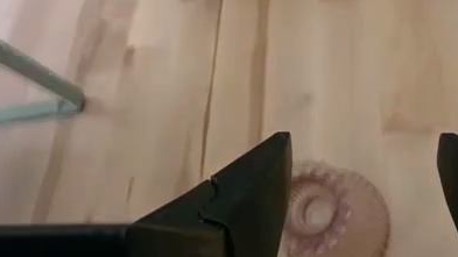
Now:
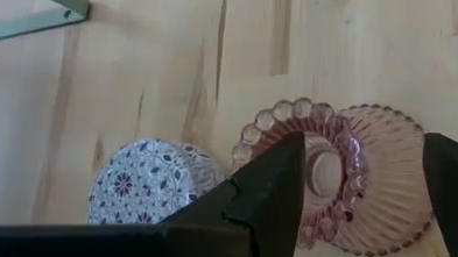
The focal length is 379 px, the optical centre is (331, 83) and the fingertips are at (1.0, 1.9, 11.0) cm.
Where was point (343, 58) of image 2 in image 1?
[303, 149]
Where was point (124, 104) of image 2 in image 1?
[114, 184]
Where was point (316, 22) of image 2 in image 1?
[282, 121]
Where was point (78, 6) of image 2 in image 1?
[74, 97]
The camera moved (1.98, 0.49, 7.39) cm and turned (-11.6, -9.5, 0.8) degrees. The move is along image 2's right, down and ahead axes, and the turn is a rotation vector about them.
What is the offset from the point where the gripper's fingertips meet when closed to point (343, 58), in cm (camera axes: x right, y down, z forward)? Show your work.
In image 1: (303, 149)
Lens distortion: small
Without the rotation = (303, 149) rotated by (11.6, 9.5, -0.8) degrees = (367, 71)
Disparity in x = 367 − 343 = 24 px
Pixels from centre = 367 − 331 = 36 px
Depth = (focal length × move right − pixels from centre × move ahead) / disparity = (379 × 1.98 − 36 × 7.39) / 24 = (750.42 − 266.04) / 24 = 484.38 / 24 = 20.2 cm
Right of the camera = (x − centre x) × depth / focal length = (343 − 331) × 20.2 / 379 = 0.6 cm
Down from the camera = (y − centre y) × depth / focal length = (58 − 83) × 20.2 / 379 = -1.3 cm
Offset = (right, down, depth) − fingertips = (0.6, -1.3, 20.2) − (1.0, 1.9, 11.0) = (-0.4, -3.2, 9.2) cm
Would closing now pinch that exact spot? no
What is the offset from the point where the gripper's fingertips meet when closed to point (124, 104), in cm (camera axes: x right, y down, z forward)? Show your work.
In image 1: (114, 184)
Lens distortion: small
Without the rotation = (114, 184) rotated by (11.6, 9.5, -0.8) degrees = (197, 103)
Disparity in x = 197 − 124 = 73 px
Pixels from centre = 197 − 331 = -134 px
Depth = (focal length × move right − pixels from centre × move ahead) / disparity = (379 × 1.98 − (-134) × 7.39) / 73 = (750.42 − (-990.26)) / 73 = 1740.68 / 73 = 23.8 cm
Right of the camera ≈ -13.2 cm
Down from the camera ≈ 1.3 cm
Offset = (right, down, depth) − fingertips = (-13.2, 1.3, 23.8) − (1.0, 1.9, 11.0) = (-14.2, -0.6, 12.8) cm
Would closing now pinch that exact spot? no
